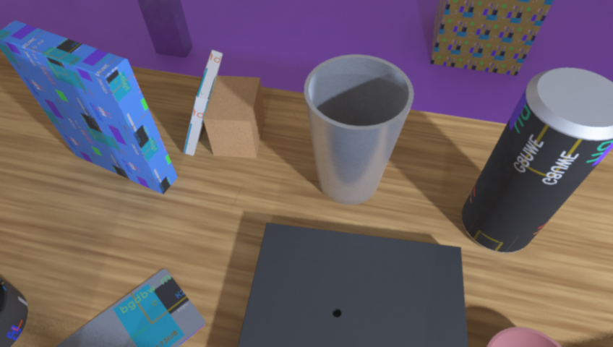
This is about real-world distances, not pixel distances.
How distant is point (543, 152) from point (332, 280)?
About 5.9 inches.
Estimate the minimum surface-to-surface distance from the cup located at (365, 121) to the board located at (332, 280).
About 1.3 inches.
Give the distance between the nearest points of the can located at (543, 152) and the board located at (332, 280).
About 0.8 inches.
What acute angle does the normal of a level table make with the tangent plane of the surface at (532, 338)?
About 22°.
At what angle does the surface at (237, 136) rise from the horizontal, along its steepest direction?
About 90°.
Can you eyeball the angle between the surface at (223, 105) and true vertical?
About 90°.
